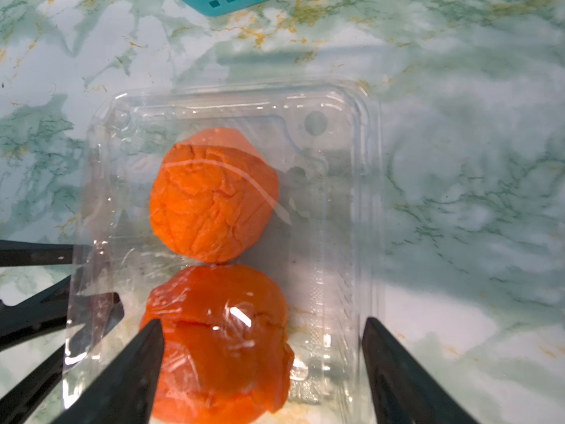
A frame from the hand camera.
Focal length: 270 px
[request] Assume the gripper stays where it is. Does the orange at (x=214, y=189) need to move right to align with it?
[reply] Yep
[request] To drag the container at (x=311, y=125) across to the orange at (x=214, y=189), does it go up or down in the image?
[reply] down
[request] In this image, would the orange at (x=214, y=189) be right or left of the container at (x=311, y=125)?
[reply] left
